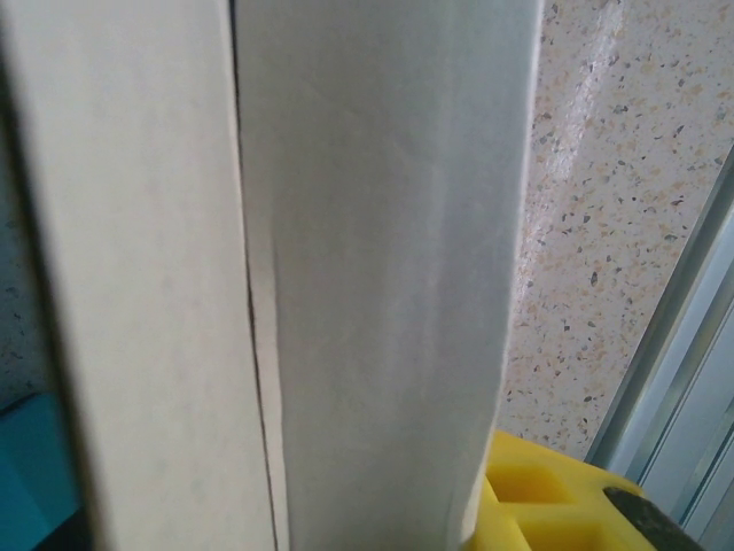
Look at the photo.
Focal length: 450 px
> For the log: distance between the spot at pixel [672, 222] and the spot at pixel [4, 378] (mm)? No need to be exact. Digits only.
277
> Between the spot at pixel [401, 116] and the spot at pixel [642, 335], what's closest to the camera?
spot at pixel [401, 116]
> How much distance separates the camera from the spot at pixel [681, 347] (mm)? No need to be exact. Digits only.
183
> What is the distance between the spot at pixel [681, 347] and the spot at pixel [312, 499], measured point to point (mm)? No need to be exact. Digits only.
187
> How far do you reckon the spot at pixel [657, 74] is from the spot at pixel [642, 335] (mm)? No need to be exact. Digits only.
101
> please estimate depth for the spot at pixel [672, 222]
Answer in mm. No need to be exact. Digits only.
172
> Which is closest to the camera between the spot at pixel [312, 499] and the spot at pixel [4, 378]?
spot at pixel [312, 499]
> Tell me the distance from the camera to the spot at pixel [657, 74]. Answer in mm. No need to be exact. Digits only.
159
